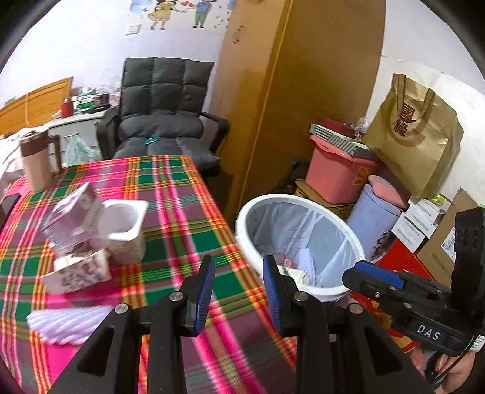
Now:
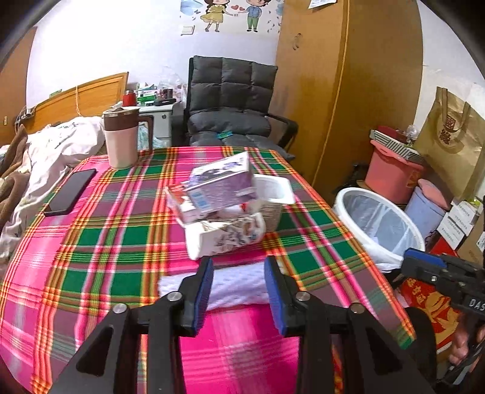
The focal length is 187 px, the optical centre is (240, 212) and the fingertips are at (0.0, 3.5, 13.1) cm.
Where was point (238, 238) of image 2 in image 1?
[82, 278]
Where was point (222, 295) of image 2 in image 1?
[66, 334]
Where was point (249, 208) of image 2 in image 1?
[95, 245]
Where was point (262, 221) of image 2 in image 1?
[103, 260]
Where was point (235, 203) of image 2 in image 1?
[77, 242]
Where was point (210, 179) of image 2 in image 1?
[53, 219]
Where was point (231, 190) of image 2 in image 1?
[69, 230]
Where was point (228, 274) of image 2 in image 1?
[70, 315]
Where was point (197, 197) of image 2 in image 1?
[51, 236]
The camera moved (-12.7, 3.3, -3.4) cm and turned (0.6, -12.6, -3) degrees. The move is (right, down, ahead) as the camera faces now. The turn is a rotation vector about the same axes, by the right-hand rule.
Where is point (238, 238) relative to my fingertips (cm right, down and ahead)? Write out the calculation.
In image 1: (82, 278)
Lens distortion: too large to triangulate
Depth ≈ 19.1 cm
Right of the camera = (x - centre x) · depth / focal length = (238 - 240) · 19.1 / 187 = -0.2 cm
Down from the camera = (y - centre y) · depth / focal length = (238 - 212) · 19.1 / 187 = 2.7 cm
From the fingertips = (right, down, depth) - fingertips = (-0.2, 2.7, 19.1) - (0.0, 3.5, 13.1) = (-0.2, -0.8, 6.0) cm
If I closed now, would that point be between the fingertips? no
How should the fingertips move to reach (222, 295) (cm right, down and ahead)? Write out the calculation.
In image 1: (66, 334)
Lens distortion: too large to triangulate
Depth ≈ 14.9 cm
Right of the camera ≈ -1.5 cm
Down from the camera ≈ 7.1 cm
From the fingertips = (right, down, depth) - fingertips = (-1.5, 7.1, 14.9) - (0.0, 3.5, 13.1) = (-1.5, 3.6, 1.8) cm
If I closed now, would that point be between the fingertips? no
